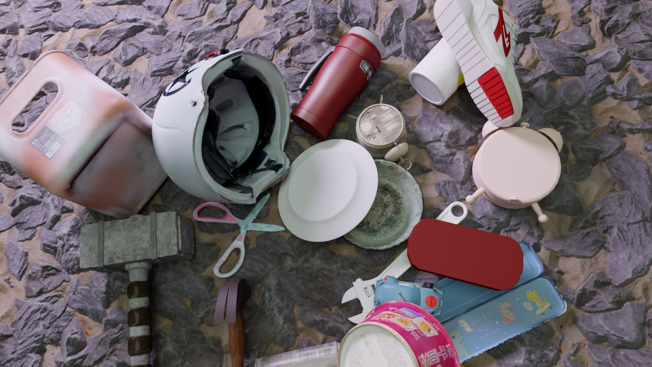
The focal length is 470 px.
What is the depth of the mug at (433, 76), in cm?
82.7
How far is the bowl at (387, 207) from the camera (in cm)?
79.5
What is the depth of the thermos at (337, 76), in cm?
84.8
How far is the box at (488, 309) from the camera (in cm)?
74.4
